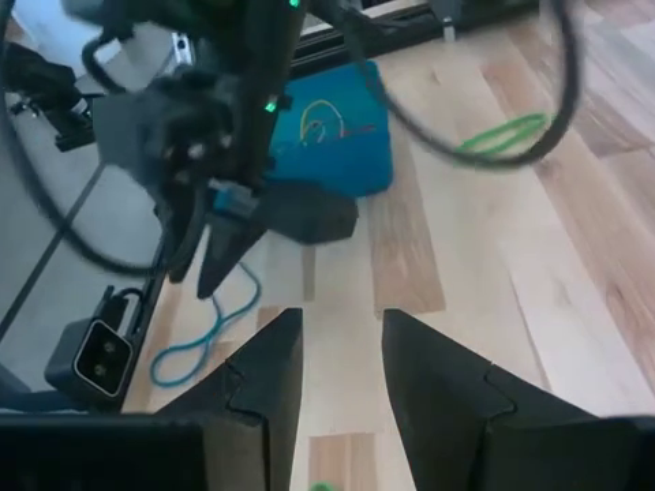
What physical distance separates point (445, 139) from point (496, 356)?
223 millimetres

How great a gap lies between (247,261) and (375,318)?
130 millimetres

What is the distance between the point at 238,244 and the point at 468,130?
251 millimetres

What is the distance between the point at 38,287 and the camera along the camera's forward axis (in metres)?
1.890

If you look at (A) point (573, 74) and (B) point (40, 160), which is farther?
(B) point (40, 160)

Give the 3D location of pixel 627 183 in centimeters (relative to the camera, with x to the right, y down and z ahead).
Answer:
(21.0, -4.4, 32.2)

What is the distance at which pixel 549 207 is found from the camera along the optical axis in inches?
12.85

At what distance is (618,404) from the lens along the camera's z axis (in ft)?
0.751

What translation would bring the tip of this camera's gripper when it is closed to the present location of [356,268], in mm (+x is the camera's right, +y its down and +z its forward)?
(17, -2, 228)

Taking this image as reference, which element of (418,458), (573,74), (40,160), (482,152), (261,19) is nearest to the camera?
(418,458)

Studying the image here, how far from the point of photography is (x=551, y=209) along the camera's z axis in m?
0.325

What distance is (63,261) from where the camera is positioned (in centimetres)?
197.2

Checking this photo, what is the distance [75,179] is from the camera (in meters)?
2.535

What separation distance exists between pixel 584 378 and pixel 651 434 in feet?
0.780

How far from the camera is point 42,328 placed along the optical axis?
5.510 feet

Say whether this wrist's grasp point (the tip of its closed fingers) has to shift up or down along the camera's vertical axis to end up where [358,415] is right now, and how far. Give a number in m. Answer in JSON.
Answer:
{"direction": "down", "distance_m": 0.080}

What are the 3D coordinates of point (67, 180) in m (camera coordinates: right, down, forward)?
(-1.545, -0.385, 2.550)

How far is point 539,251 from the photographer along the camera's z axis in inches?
11.94

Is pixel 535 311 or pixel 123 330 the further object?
pixel 123 330

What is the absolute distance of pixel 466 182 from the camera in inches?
14.52

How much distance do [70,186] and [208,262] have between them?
264.2 cm

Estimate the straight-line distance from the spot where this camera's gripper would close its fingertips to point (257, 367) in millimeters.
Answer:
40

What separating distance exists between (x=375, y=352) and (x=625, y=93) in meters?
0.314

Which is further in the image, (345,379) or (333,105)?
(333,105)

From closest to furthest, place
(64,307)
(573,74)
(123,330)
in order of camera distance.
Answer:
(123,330)
(573,74)
(64,307)

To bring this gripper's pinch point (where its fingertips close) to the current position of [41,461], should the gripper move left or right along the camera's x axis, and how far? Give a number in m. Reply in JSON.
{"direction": "left", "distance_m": 0.028}

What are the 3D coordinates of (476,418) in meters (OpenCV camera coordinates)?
(0.021, 0.024, 0.062)
